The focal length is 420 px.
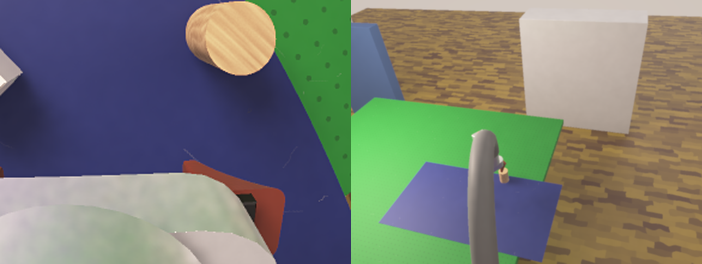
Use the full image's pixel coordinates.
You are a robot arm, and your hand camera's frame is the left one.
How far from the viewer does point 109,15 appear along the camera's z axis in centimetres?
24.0

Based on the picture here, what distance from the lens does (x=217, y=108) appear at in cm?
26.6

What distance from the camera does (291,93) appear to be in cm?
27.1

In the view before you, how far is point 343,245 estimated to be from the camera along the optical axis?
1.024ft

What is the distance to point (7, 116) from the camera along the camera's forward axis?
24.6cm

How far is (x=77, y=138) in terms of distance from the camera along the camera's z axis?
0.843ft
